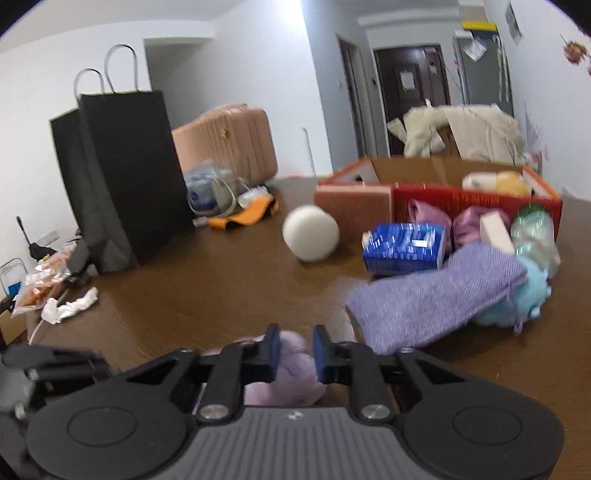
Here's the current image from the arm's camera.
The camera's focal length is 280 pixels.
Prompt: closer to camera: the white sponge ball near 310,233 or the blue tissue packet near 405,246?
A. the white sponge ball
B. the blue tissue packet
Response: B.

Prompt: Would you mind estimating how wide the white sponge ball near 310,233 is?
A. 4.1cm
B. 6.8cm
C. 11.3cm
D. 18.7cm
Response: B.

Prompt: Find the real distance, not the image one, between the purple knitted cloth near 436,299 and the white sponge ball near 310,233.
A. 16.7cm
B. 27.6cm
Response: A.

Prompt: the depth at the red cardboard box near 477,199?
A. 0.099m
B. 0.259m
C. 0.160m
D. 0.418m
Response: B.

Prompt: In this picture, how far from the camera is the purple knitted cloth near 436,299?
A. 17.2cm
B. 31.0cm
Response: A.

